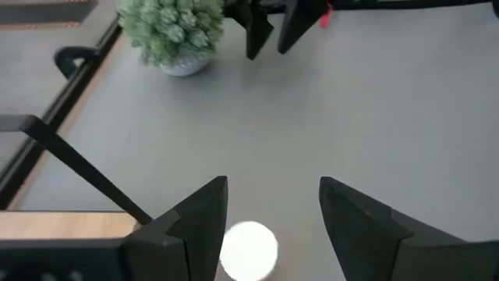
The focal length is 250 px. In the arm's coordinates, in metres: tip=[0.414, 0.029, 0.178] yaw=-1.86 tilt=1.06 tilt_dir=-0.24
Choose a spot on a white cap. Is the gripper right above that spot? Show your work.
White cap: at (249, 250)
Where the gripper would land: (277, 258)
Gap right in the picture ≈ -0.021 m
Gap up in the picture ≈ 0.006 m
Picture right, in the arm's axes = (cos(yaw), sin(yaw)) = (cos(-1.86), sin(-1.86)) = (-0.285, -0.958)
Picture up, in the arm's axes = (-sin(yaw), cos(yaw)) = (0.958, -0.285)
Move = gap right × picture right + gap up × picture up = -0.021 × (-0.285, -0.958) + 0.006 × (0.958, -0.285) = (0.012, 0.018) m
New position = tip + move = (0.414, 0.029) + (0.012, 0.018) = (0.426, 0.047) m
Length of the move = √(0.012² + 0.018²) = 0.022 m
Lined up (within 0.02 m)? 0.022 ≥ 0.02, so no
